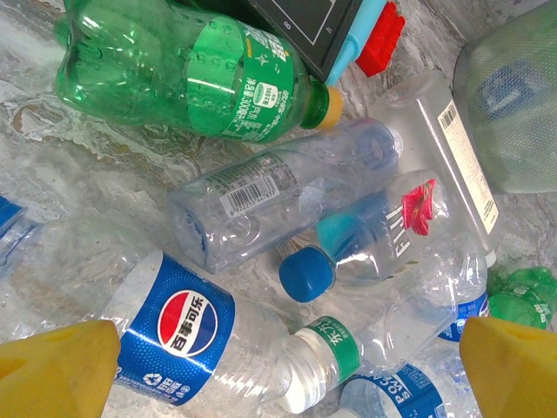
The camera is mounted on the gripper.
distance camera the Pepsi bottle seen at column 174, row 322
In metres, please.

0.136

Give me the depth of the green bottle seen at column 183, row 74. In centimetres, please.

14.5

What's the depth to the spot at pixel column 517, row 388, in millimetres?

71

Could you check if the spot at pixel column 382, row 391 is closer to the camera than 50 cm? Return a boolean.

True

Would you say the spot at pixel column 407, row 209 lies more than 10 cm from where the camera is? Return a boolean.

True

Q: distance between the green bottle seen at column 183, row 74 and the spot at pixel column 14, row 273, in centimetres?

9.9

